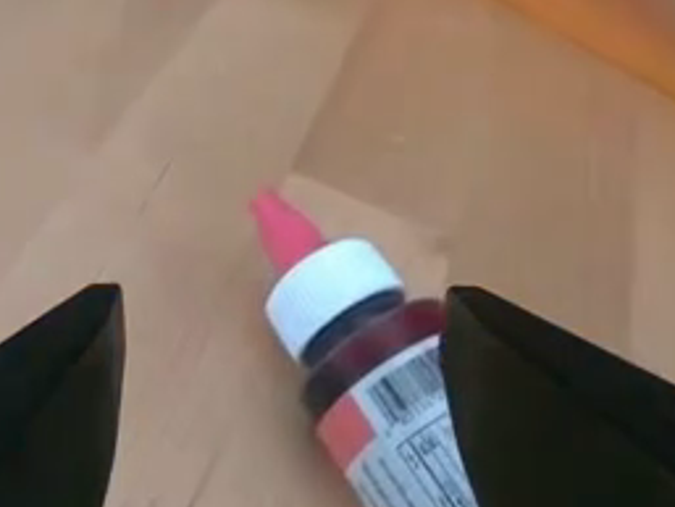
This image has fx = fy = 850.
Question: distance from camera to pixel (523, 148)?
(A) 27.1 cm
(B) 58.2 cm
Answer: A

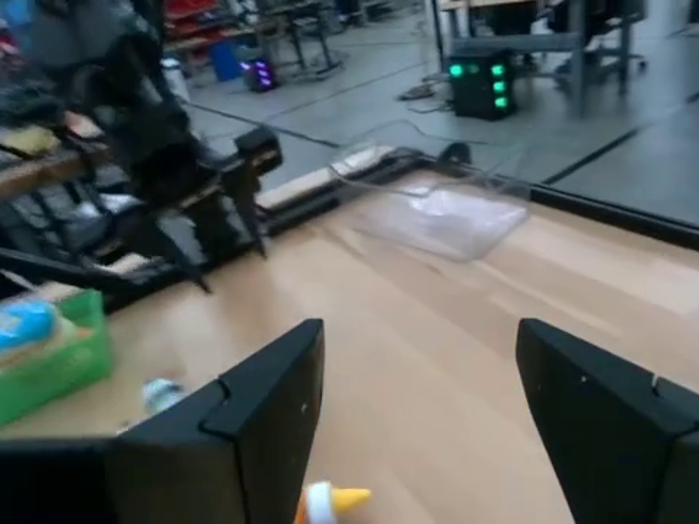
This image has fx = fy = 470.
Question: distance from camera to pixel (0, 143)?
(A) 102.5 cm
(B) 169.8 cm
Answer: B

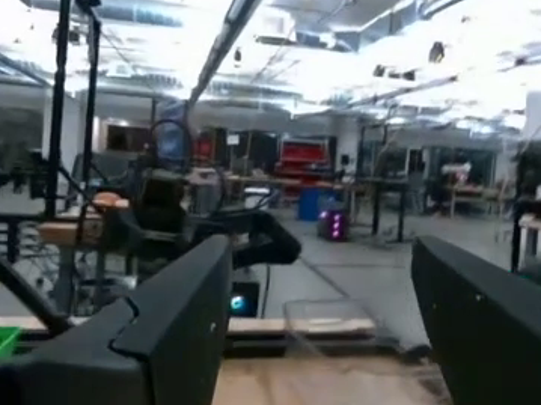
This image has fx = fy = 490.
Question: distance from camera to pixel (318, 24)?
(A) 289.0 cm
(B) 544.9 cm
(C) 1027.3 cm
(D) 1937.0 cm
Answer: B

